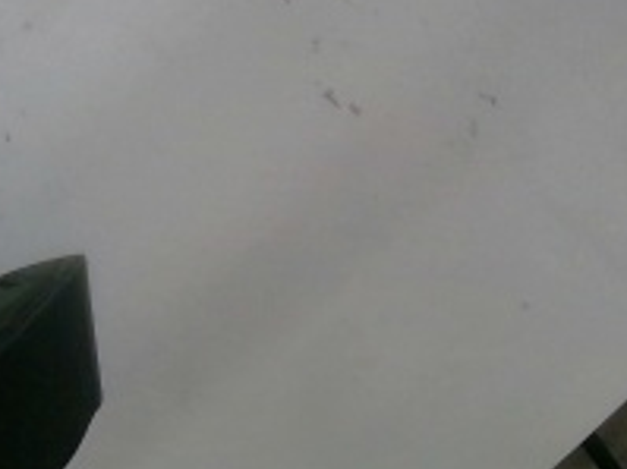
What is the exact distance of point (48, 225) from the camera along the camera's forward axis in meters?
0.260

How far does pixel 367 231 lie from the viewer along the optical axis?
0.856ft

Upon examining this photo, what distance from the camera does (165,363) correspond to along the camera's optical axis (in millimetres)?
260

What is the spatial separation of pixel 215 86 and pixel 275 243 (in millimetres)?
64

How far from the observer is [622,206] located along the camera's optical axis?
0.262 m

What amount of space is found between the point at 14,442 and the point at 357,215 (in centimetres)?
19.5

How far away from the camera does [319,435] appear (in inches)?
10.23

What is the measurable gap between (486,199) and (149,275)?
132 millimetres

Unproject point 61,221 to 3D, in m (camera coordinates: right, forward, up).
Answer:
(-0.096, 0.260, 0.005)

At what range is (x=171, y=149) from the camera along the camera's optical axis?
26.1 centimetres

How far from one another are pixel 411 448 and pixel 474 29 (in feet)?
0.532

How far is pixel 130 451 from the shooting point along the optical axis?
0.260 m

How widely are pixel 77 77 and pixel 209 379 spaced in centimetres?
12.6

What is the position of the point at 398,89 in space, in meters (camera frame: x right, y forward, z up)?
(0.032, 0.262, 0.055)

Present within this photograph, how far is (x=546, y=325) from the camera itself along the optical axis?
26.1cm

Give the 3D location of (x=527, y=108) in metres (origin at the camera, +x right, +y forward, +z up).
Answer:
(0.082, 0.262, 0.048)

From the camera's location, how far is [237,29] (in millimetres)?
262

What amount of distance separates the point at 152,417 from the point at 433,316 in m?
0.114
